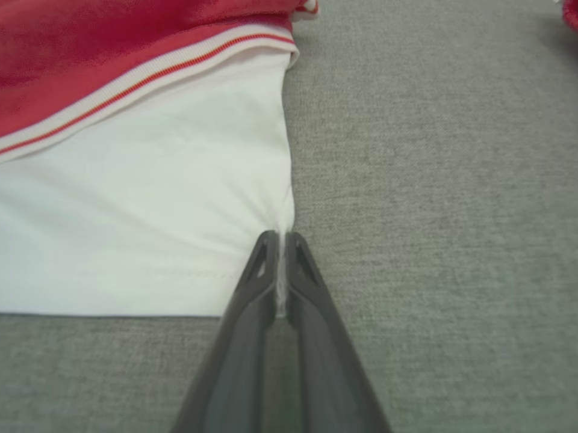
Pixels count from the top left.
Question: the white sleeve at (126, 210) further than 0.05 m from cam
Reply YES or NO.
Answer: YES.

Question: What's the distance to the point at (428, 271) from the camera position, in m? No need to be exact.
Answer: 0.09 m.

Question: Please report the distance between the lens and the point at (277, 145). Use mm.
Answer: 113 mm.

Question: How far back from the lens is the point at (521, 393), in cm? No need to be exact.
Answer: 8 cm.

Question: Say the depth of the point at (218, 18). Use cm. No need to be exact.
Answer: 13 cm.

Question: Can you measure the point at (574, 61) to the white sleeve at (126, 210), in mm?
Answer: 216 mm.

